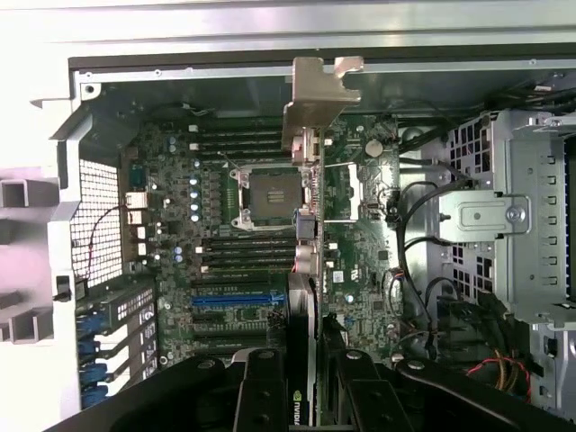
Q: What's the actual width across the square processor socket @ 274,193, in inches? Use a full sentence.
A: The square processor socket @ 274,193 has a width of 2.3 inches.
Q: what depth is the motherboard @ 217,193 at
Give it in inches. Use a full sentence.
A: The motherboard @ 217,193 sits 15.8 inches from the camera.
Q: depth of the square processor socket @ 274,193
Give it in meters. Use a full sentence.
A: In camera coordinates, the square processor socket @ 274,193 has a depth of 0.404 meters.
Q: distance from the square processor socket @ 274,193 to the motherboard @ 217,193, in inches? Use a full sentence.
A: The motherboard @ 217,193 lies at a distance from the square processor socket @ 274,193 of about 2.6 inches.
